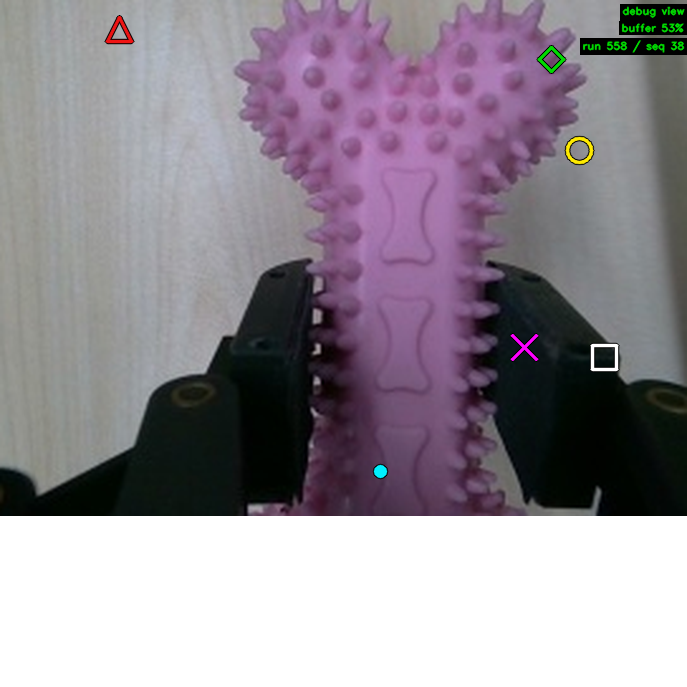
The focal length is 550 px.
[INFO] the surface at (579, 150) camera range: 0.15 meters
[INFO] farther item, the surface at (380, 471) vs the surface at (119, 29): the surface at (119, 29)
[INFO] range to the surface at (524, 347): 0.08 meters
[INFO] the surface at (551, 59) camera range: 0.08 meters
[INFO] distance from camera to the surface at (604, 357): 0.07 meters
